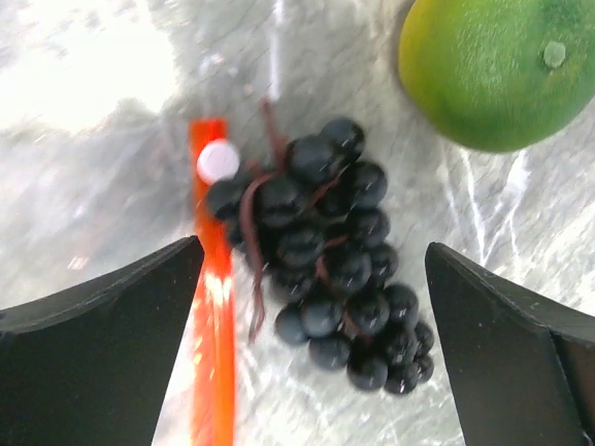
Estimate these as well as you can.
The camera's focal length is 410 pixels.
If the arm jogs its gripper a bit to the left in the camera image, does that move it away from or toward the green lime?
Options: toward | away from

away from

Would the green lime survive a crop that discards everything to the right of the gripper?
Options: no | yes

no

With y growing downward, would a filter keeping objects whose y is smaller than the y of the dark purple grapes at 340,293 keep the green lime?
Options: yes | no

yes

